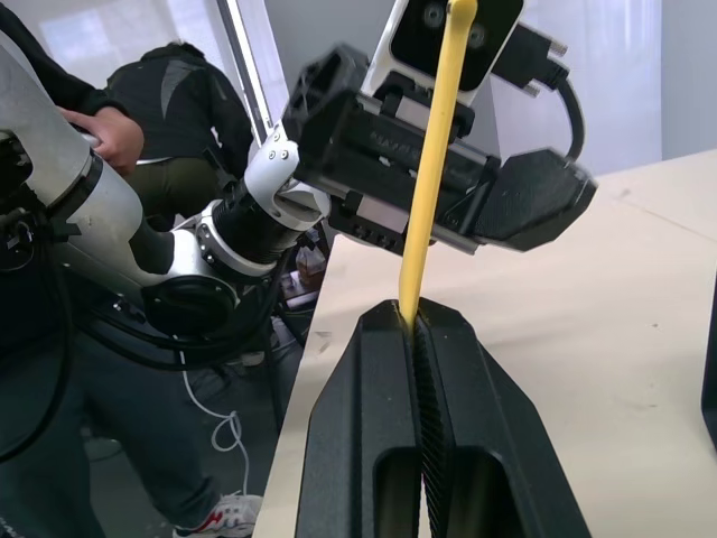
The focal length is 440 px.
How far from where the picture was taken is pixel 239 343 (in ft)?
1.144

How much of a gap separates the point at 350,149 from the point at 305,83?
0.090 feet

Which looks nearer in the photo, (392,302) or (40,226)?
(392,302)

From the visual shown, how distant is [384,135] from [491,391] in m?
0.105

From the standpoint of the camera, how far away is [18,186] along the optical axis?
0.213 metres

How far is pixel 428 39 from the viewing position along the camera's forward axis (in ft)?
0.534

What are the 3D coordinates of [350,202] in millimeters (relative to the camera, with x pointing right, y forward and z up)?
(-3, 160, 24)

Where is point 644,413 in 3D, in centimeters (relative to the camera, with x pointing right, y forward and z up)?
(16.4, 24.9, -8.3)

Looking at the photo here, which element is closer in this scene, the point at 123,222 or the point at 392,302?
the point at 392,302

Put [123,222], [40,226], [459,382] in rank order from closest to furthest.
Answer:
[459,382], [40,226], [123,222]

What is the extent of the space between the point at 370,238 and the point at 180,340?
0.224m

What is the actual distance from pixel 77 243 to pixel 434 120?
0.790 ft

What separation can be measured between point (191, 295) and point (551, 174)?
25.2 centimetres

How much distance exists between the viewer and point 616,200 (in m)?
0.569

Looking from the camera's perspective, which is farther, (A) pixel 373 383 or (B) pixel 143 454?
(B) pixel 143 454

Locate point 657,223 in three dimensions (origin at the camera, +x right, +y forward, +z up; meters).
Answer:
(0.326, 0.475, 0.048)

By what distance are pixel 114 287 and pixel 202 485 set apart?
3.098ft

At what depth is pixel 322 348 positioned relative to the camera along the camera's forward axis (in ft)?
1.324

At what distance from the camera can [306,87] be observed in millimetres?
149

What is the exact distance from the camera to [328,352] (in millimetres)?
395

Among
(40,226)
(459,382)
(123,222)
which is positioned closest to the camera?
(459,382)

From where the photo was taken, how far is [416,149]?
0.150 m

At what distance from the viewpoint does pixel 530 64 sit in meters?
0.169
